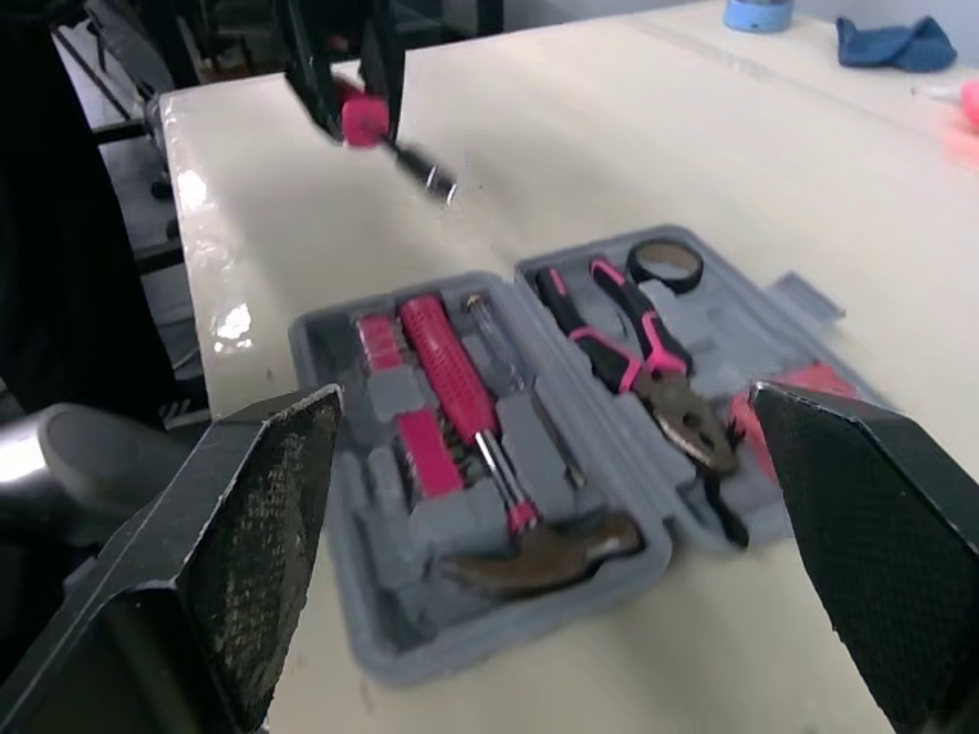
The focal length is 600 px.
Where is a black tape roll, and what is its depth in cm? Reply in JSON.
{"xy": [667, 260], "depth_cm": 35.3}
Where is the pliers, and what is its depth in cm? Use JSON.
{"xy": [653, 375], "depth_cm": 28.7}
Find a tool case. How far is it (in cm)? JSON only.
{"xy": [419, 626], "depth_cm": 20.8}
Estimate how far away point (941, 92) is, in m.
0.585
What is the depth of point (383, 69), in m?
0.241
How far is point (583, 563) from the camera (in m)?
0.219
